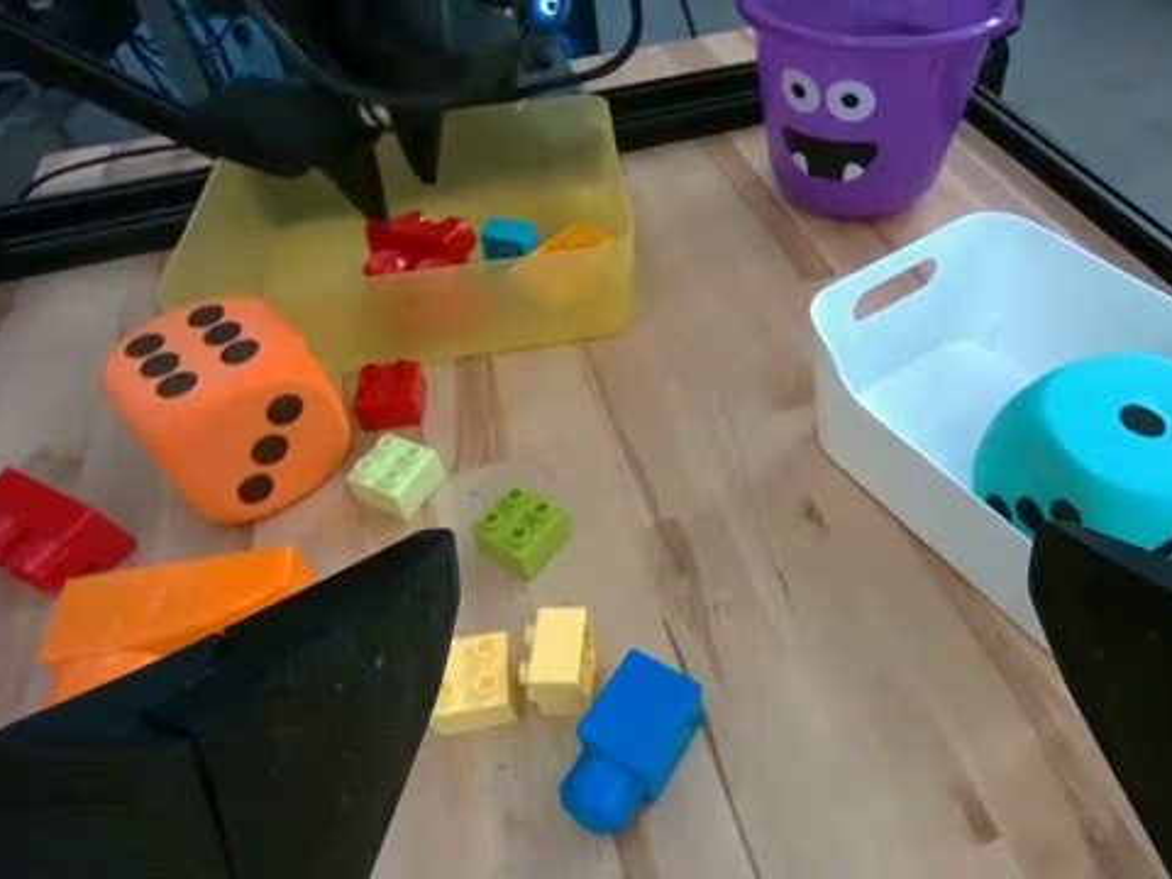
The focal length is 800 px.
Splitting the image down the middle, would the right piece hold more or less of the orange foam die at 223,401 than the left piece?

Less

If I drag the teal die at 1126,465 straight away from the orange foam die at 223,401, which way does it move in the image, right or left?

Right

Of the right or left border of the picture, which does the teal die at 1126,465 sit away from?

Left

